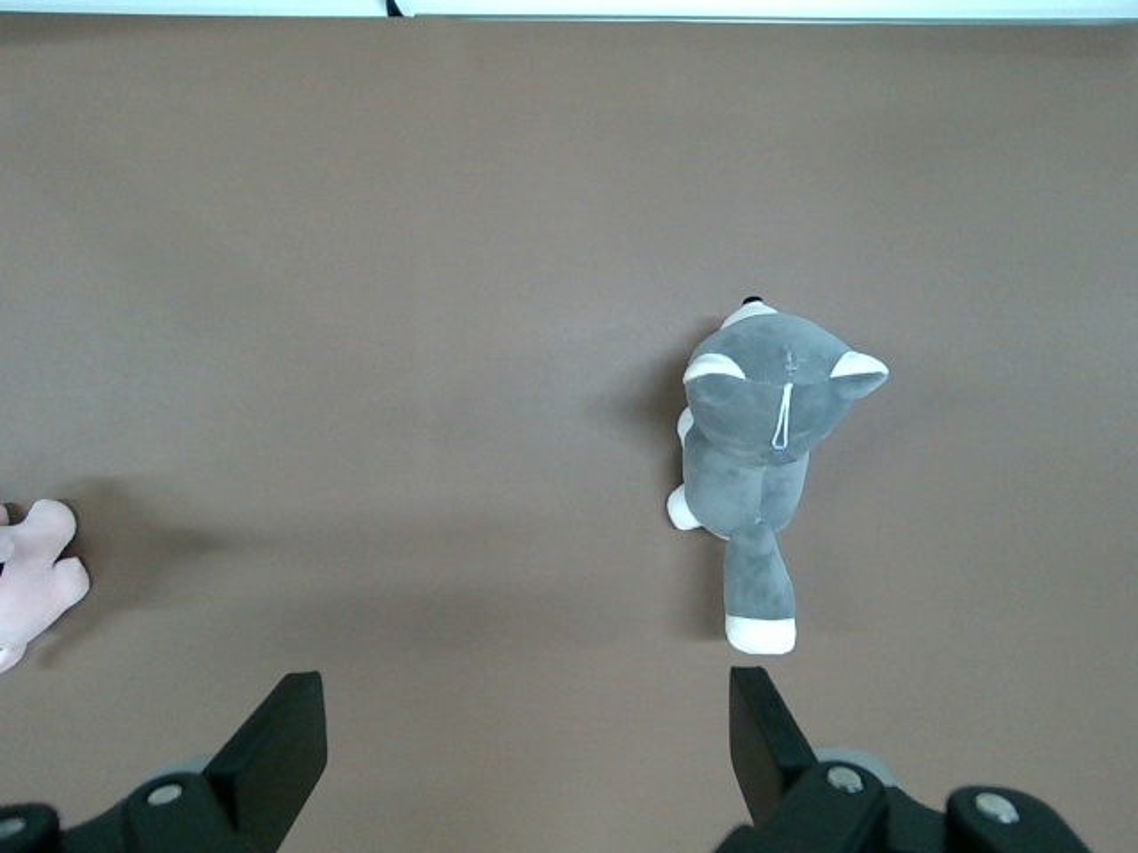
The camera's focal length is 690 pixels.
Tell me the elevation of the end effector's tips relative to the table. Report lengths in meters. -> 0.455 meters
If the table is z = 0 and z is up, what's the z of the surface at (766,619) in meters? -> 0.108 meters
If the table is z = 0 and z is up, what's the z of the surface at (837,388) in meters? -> 0.153 meters
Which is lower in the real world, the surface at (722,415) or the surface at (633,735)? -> the surface at (633,735)
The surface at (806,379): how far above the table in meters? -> 0.155 meters
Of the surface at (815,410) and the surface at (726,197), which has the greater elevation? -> the surface at (815,410)
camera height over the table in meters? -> 0.618 meters
